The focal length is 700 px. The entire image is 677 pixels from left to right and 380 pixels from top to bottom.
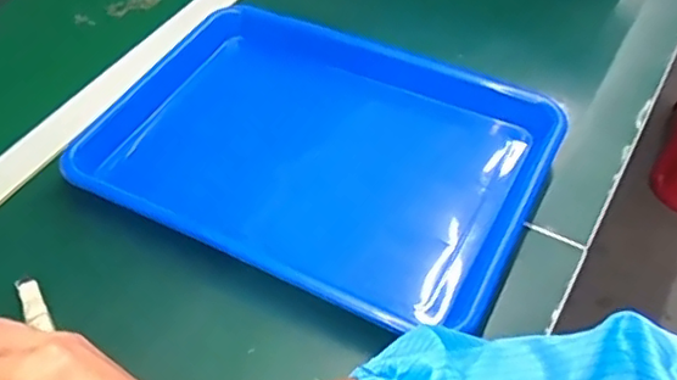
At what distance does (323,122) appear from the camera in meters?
0.598

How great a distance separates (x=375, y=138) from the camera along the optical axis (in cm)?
58.7

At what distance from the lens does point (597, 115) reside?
0.605m

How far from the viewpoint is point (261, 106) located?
0.600 meters

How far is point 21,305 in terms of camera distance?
46.6 centimetres

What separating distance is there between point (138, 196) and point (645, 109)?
429 millimetres

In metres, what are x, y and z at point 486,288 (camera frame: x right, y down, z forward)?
(0.098, 0.065, 0.474)

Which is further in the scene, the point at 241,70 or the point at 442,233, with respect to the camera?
the point at 241,70

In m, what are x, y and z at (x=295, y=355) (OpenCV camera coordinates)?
(-0.028, 0.105, 0.447)

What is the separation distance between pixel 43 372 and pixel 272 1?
65.2cm

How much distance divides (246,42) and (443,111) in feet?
0.627

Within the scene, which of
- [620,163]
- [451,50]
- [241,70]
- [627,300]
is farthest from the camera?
[627,300]

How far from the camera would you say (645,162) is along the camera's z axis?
1.592 meters

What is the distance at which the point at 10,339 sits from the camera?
0.349 metres

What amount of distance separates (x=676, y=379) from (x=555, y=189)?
271 mm

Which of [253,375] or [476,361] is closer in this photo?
[476,361]

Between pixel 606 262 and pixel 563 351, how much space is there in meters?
1.105

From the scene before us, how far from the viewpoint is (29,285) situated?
47.4 centimetres

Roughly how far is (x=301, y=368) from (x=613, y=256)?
1093 mm

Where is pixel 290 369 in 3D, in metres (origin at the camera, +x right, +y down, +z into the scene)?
(-0.031, 0.113, 0.444)

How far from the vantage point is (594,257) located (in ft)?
4.496

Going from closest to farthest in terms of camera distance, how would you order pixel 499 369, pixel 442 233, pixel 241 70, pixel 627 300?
pixel 499 369, pixel 442 233, pixel 241 70, pixel 627 300

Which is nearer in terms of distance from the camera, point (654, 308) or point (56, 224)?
point (56, 224)
